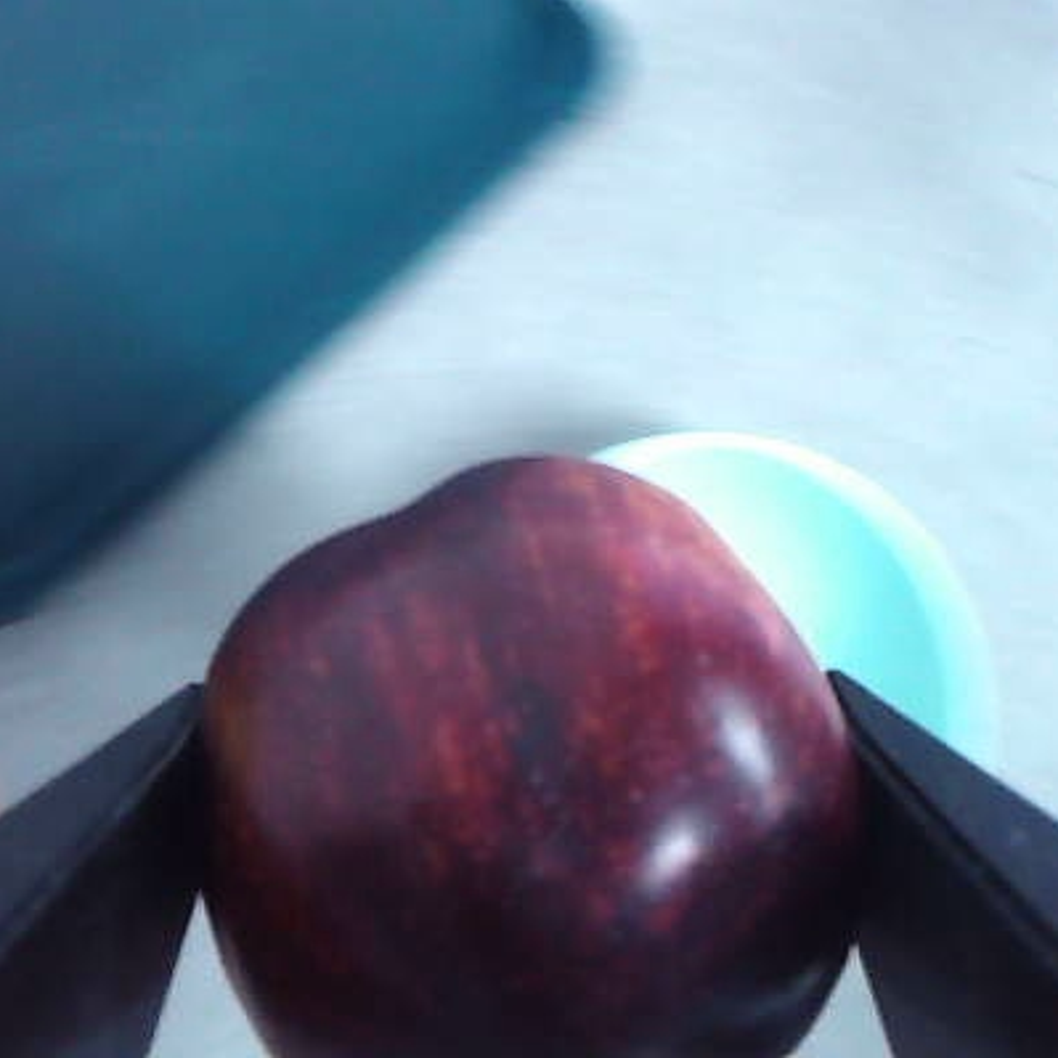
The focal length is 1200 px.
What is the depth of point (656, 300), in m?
0.37
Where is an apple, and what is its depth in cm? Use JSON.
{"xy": [534, 764], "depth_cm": 9.6}
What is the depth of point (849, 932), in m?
0.10
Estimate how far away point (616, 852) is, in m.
0.09
